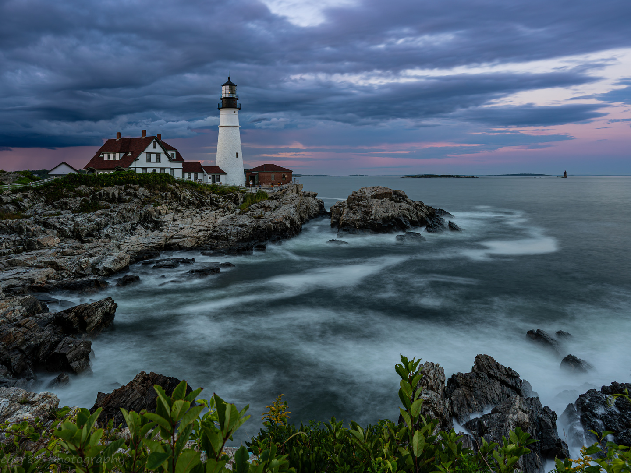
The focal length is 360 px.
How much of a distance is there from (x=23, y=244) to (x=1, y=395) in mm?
23244

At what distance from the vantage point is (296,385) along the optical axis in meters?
12.3

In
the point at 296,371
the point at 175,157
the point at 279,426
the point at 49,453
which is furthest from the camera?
the point at 175,157

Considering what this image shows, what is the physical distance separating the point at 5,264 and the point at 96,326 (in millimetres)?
11243

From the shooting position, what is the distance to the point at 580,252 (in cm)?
3226

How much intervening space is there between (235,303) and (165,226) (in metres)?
18.8

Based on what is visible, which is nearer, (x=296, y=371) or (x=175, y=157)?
(x=296, y=371)

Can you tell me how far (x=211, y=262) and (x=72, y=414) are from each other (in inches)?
874

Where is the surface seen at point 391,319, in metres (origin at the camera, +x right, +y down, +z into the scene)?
(3.75, 4.09, 17.99)

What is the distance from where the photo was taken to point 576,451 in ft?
29.6

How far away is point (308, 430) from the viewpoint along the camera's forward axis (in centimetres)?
377

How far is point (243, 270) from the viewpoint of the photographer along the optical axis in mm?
26149

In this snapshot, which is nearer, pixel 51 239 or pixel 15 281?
pixel 15 281

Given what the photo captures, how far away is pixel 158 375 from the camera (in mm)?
10268

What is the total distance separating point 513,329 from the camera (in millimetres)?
16512

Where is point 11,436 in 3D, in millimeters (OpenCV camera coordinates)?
(-4265, 2808, 5013)

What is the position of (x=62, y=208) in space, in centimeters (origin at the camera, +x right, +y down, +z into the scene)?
(-2390, -265, 3376)

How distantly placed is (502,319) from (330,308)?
847 cm

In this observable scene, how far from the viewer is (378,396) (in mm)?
11659

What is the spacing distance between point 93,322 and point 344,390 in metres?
10.6

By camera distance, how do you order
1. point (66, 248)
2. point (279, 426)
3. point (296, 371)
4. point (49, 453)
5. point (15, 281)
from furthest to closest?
point (66, 248)
point (15, 281)
point (296, 371)
point (279, 426)
point (49, 453)

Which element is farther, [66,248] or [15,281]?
[66,248]

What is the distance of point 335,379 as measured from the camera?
1267 cm
